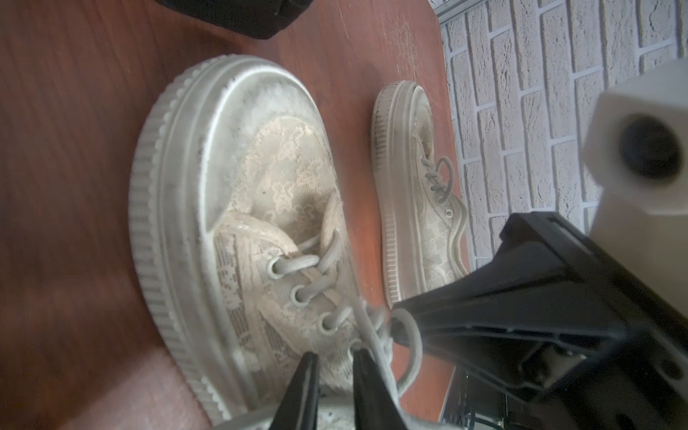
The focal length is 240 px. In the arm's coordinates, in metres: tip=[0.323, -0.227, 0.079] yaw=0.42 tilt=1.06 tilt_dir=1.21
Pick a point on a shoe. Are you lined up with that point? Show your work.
Shoe: pixel (242, 249)
Spot straight below the gripper: (331, 356)
Offset right in the image ≈ -0.032 m
Offset up in the image ≈ 0.038 m
Image right, in the arm's axes = (cos(yaw), sin(yaw)) = (cos(0.42), sin(0.42)) = (0.913, 0.408)
Image up, in the arm's axes = (-sin(yaw), cos(yaw)) = (-0.408, 0.913)
Move = offset right × image right + offset up × image up = -0.032 × (0.913, 0.408) + 0.038 × (-0.408, 0.913) = (-0.045, 0.022) m
New position = tip + move = (0.323, -0.227) + (-0.045, 0.022) = (0.278, -0.205) m
Distance to move = √((-0.045)² + 0.022²) = 0.050 m
Lined up (within 0.02 m)? 0.050 ≥ 0.02, so no
